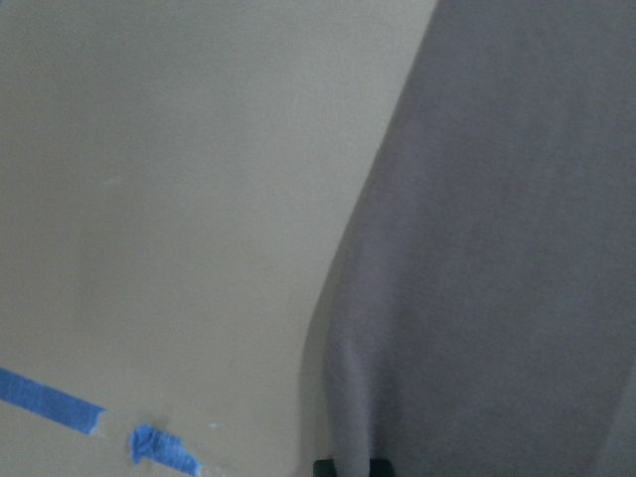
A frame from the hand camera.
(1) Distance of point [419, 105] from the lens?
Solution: 0.160 meters
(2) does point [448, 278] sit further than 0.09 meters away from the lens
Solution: yes
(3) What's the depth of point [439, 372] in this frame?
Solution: 0.155 meters
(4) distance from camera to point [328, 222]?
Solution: 0.158 meters
